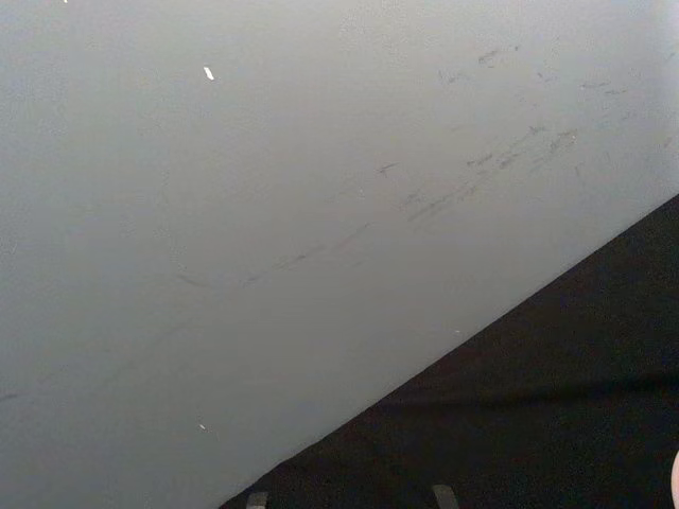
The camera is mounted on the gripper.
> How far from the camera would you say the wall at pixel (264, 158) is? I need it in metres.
0.366 m
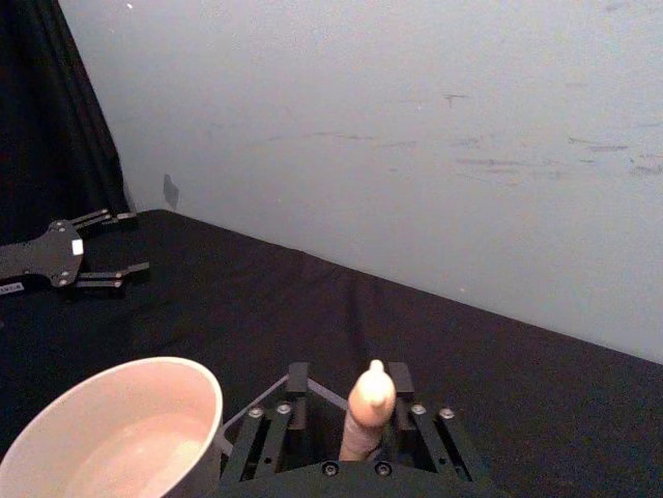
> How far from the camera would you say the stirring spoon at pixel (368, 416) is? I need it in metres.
0.139 m
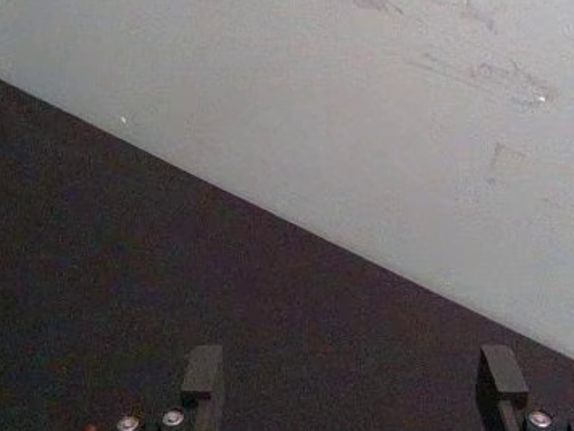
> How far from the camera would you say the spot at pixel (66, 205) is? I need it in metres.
0.399 m
